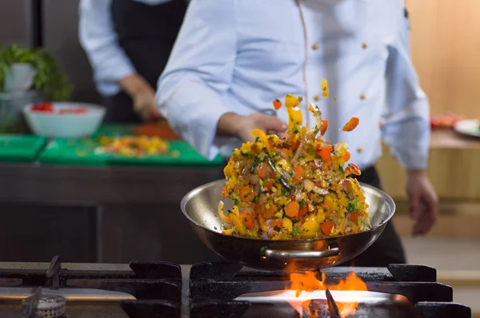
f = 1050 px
Prompt: the wok near (282, 248) vs the white bowl near (65, 121), which is further away
Response: the white bowl

Prompt: What is the length of the white bowl near (65, 121) at its widest or tallest, whichever is longer? A rough figure will do.
Response: around 0.2 m

